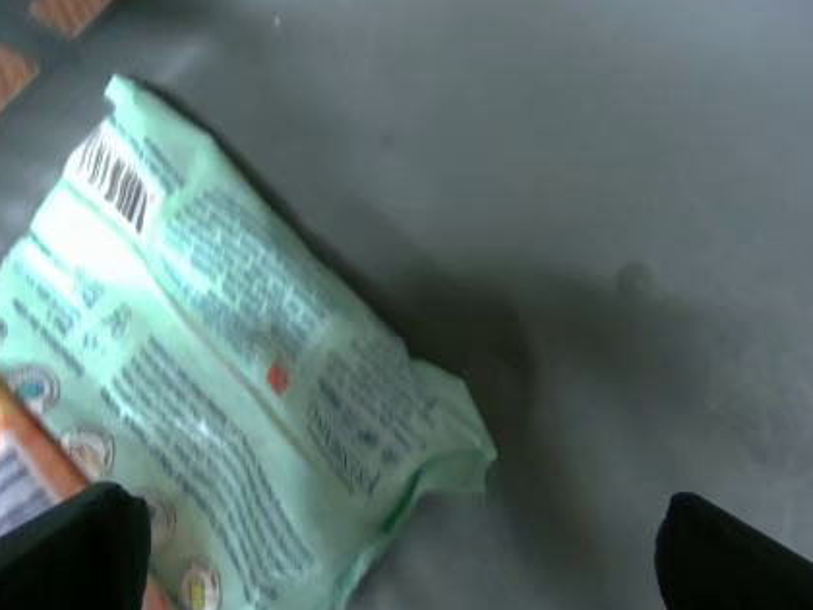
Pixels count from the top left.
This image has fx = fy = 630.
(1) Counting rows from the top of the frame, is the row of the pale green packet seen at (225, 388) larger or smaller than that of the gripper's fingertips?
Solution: The row number is smaller for the pale green packet seen at (225, 388).
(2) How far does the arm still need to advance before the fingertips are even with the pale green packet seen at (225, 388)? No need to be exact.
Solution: Around 4 centimetres to go.
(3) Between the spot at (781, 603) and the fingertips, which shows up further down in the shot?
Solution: In the shot, the spot at (781, 603) appears further down.
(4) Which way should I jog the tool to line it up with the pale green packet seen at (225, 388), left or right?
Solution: Pretty sure it's left.
